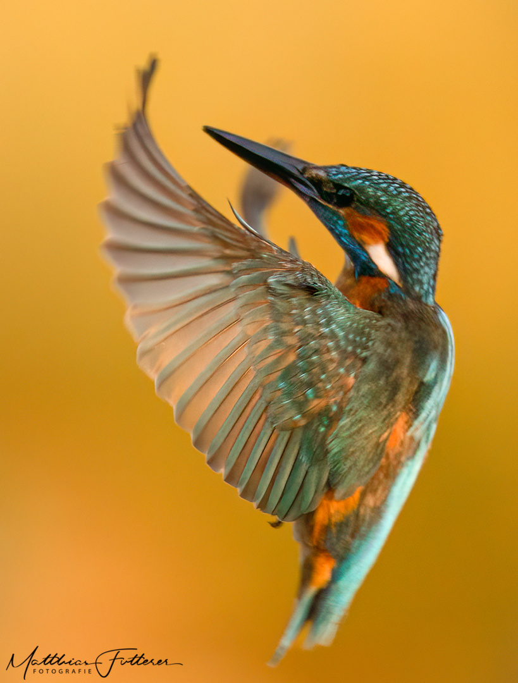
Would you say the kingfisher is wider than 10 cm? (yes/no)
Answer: no
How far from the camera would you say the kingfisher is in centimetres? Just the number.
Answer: 22.3
